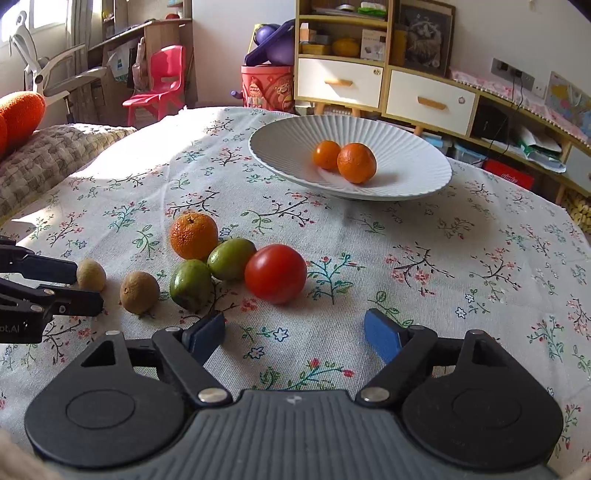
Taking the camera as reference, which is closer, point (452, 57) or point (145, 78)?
point (452, 57)

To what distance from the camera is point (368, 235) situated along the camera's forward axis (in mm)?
210

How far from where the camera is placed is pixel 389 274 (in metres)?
0.184

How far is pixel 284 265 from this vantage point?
0.499ft

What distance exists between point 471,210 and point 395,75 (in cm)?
89.0

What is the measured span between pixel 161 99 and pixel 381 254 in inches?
50.80

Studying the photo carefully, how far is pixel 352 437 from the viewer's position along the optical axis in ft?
0.142

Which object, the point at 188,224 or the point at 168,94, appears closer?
the point at 188,224

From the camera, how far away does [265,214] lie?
23.2 cm

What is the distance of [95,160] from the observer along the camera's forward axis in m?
0.315

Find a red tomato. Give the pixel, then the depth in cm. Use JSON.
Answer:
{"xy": [275, 272], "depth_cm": 15.1}

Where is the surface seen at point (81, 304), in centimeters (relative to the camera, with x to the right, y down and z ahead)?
(-13.7, 3.4, 13.5)

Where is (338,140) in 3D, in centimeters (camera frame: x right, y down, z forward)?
(5.4, -13.5, 31.5)

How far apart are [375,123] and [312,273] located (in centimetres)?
24.7

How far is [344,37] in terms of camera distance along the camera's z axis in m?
0.947

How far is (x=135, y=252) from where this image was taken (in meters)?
0.194

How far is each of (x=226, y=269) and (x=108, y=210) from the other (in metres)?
0.172

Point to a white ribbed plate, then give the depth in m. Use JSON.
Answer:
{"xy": [414, 163], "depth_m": 0.269}

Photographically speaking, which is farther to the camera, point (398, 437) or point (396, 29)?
point (396, 29)
